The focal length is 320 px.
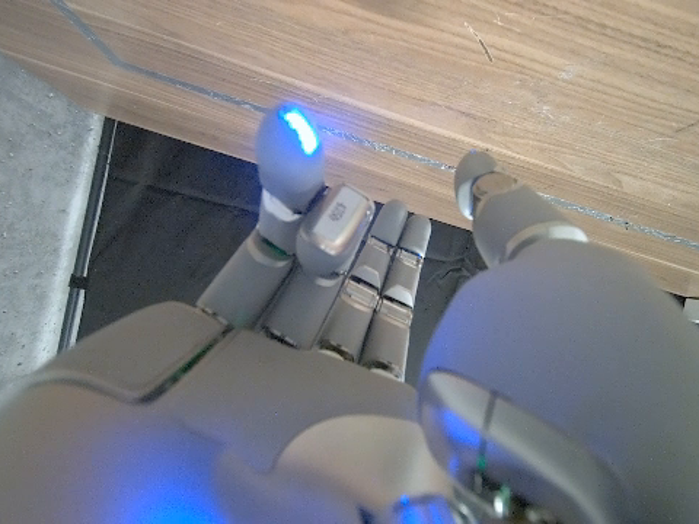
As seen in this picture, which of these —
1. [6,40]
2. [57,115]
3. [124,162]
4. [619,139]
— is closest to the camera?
[619,139]

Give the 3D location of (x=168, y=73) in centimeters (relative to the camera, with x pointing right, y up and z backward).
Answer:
(-21.2, 20.3, -38.7)

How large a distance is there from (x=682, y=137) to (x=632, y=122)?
39 mm

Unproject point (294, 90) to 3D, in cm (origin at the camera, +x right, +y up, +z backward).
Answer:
(-5.7, 16.5, -34.4)

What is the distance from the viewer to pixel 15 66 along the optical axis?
0.502 metres

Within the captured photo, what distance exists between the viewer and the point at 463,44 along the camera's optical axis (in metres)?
0.220

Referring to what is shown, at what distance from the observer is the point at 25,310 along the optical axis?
615 mm

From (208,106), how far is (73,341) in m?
0.587

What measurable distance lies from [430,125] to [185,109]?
36.1 centimetres

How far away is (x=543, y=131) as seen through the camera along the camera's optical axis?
28.5 centimetres

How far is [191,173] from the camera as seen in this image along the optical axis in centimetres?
68.4

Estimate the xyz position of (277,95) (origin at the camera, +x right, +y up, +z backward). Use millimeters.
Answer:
(-79, 170, -364)

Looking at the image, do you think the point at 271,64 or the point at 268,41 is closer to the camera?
the point at 268,41

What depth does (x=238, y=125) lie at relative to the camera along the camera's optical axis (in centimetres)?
48.1

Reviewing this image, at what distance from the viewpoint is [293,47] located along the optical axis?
276 mm

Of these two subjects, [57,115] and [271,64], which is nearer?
[271,64]

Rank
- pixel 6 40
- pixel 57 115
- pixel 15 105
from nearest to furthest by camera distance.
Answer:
pixel 6 40 → pixel 15 105 → pixel 57 115

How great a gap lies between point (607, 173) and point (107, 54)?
0.561 metres

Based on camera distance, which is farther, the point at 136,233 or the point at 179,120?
the point at 136,233

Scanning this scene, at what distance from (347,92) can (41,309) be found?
0.732 metres

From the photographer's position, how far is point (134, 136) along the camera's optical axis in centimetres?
68.2

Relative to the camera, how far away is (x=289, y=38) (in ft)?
0.875

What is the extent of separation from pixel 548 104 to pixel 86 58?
521 millimetres
